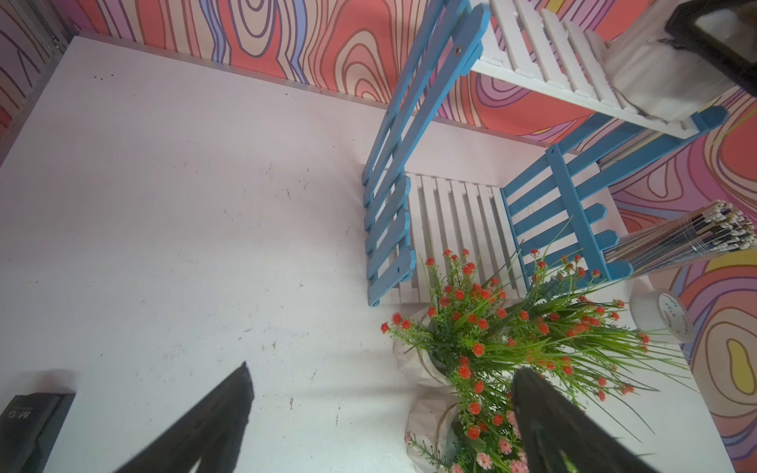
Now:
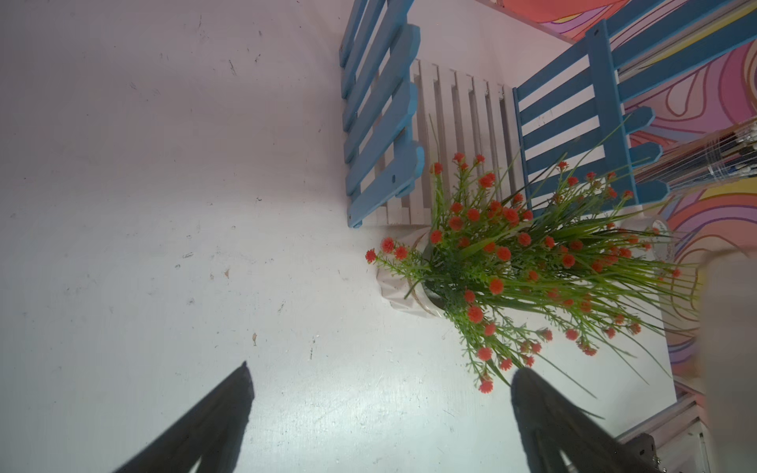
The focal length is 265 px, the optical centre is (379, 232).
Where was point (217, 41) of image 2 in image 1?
[279, 178]
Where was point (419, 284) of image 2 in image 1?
[425, 353]
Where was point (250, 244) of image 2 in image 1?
[292, 321]
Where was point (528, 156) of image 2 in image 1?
[520, 241]
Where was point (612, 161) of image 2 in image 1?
[584, 245]
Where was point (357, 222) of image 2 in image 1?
[375, 301]
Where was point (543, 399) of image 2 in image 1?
on the gripper
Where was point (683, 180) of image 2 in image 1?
[673, 256]
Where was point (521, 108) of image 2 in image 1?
[508, 203]
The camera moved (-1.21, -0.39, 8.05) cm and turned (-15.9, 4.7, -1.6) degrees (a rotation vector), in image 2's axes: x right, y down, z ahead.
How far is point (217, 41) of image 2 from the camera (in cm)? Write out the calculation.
Same point in image 1: (279, 178)
Lens distortion: small, but non-square pixels can throw off triangulation
Estimated depth ~ 27.1 cm
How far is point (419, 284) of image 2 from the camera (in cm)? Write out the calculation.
Same point in image 1: (425, 353)
Lens distortion: small, but non-square pixels can throw off triangulation
Estimated depth ~ 23.3 cm
